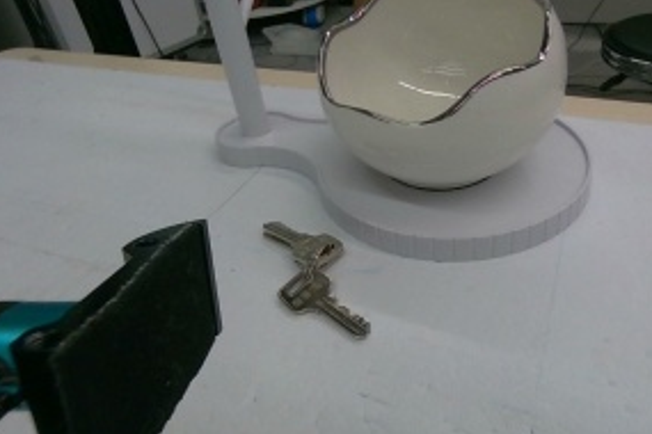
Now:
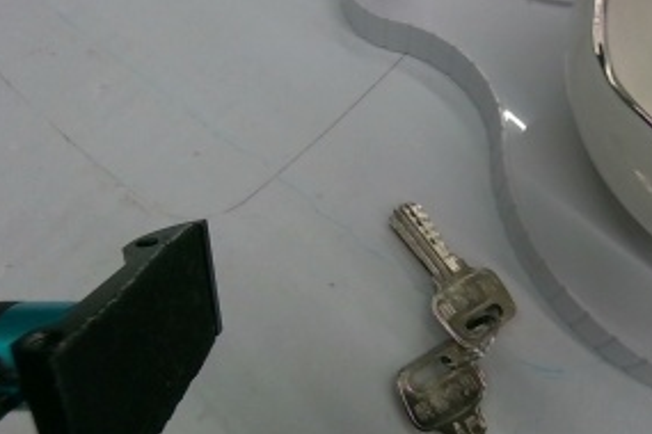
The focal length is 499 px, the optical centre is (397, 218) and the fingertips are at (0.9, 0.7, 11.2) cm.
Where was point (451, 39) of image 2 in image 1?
[283, 146]
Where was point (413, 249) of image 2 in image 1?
[278, 239]
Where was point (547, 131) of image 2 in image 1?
[344, 166]
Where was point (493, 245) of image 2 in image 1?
[327, 228]
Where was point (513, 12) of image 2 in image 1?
[319, 131]
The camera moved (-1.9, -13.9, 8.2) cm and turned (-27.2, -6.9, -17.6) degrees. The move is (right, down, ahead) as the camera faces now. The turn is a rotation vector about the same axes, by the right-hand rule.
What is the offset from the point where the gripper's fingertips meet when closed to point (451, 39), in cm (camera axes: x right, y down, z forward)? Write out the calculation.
Match in image 1: (283, 146)
Lens distortion: small
Corrected for the turn = (283, 146) rotated by (27.2, 6.9, 17.6) degrees = (401, -160)
Disparity in y = -160 - 39 = -199 px
Pixels from centre = -160 - 218 = -378 px
Depth = (focal length * move down - pixels from centre * move ahead) / disparity = (499 * (-13.9) - (-378) * 8.2) / (-199) = (-6936.1 - (-3099.6)) / (-199) = -3836.5 / (-199) = 19.3 cm
Right of the camera = (x - centre x) * depth / focal length = (451 - 397) * 19.3 / 499 = 2.1 cm
Down from the camera = (y - centre y) * depth / focal length = (39 - 218) * 19.3 / 499 = -6.9 cm
From the fingertips = (right, down, depth) - fingertips = (2.1, -6.9, 19.3) - (0.9, 0.7, 11.2) = (1.2, -7.6, 8.1) cm
Between the fingers? no
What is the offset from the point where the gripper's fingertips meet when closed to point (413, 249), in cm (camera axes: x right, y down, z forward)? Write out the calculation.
Match in image 1: (278, 239)
Lens distortion: small
Corrected for the turn = (278, 239) rotated by (27.2, 6.9, 17.6) degrees = (368, -39)
Disparity in y = -39 - 249 = -288 px
Pixels from centre = -39 - 218 = -257 px
Depth = (focal length * move down - pixels from centre * move ahead) / disparity = (499 * (-13.9) - (-257) * 8.2) / (-288) = (-6936.1 - (-2107.4)) / (-288) = -4828.7 / (-288) = 16.8 cm
Right of the camera = (x - centre x) * depth / focal length = (413 - 397) * 16.8 / 499 = 0.5 cm
Down from the camera = (y - centre y) * depth / focal length = (249 - 218) * 16.8 / 499 = 1.0 cm
From the fingertips = (right, down, depth) - fingertips = (0.5, 1.0, 16.8) - (0.9, 0.7, 11.2) = (-0.4, 0.3, 5.6) cm
Between the fingers? no
